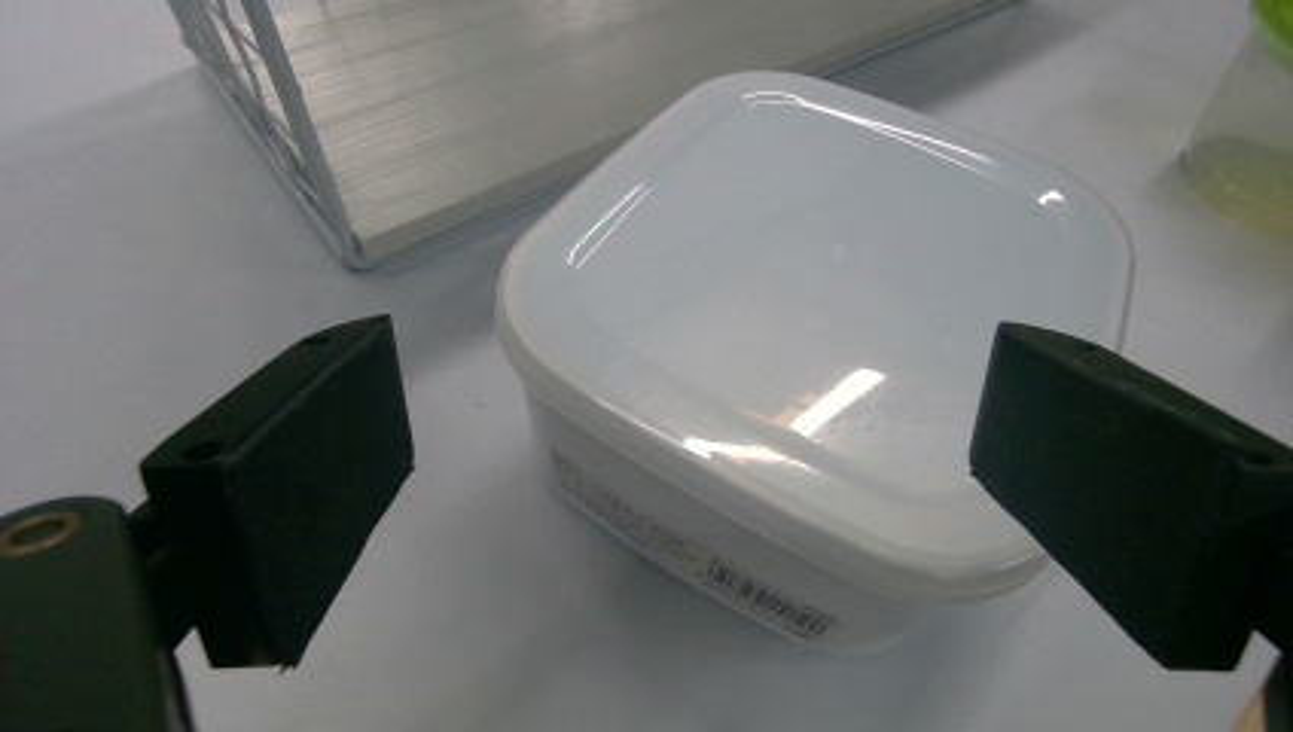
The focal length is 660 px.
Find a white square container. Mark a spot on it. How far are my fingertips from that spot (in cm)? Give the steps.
Where the fingertips would meet: at (705, 378), depth ≈ 11.2 cm
White square container: at (702, 434), depth ≈ 11.3 cm
Ahead = object depth − fingertip depth = 11.3 − 11.2 = 0.1 cm
Right of the fingertips ≈ 0.0 cm
Down from the fingertips ≈ 1.0 cm
Straight-line distance = √(ahead² + right² + down²) = √(0.1² + 0.0² + 1.0²) = 1.0 cm
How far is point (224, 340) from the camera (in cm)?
19.5
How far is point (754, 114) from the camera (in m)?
0.171
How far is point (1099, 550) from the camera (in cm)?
7.4
